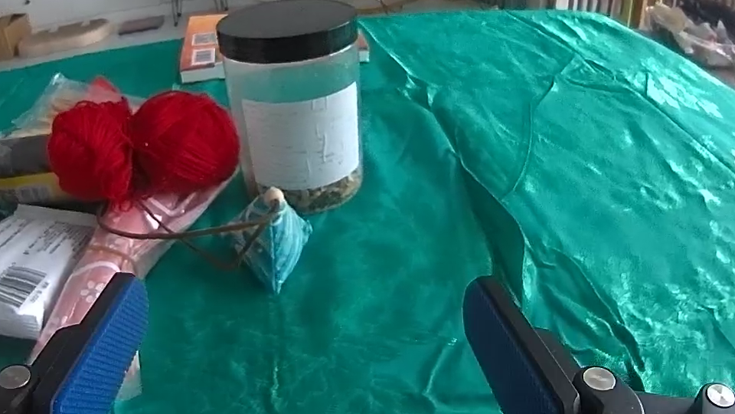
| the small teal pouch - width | 4 centimeters. |
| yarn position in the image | (147, 144) |
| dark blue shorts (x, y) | Can't see any dark blue shorts. |
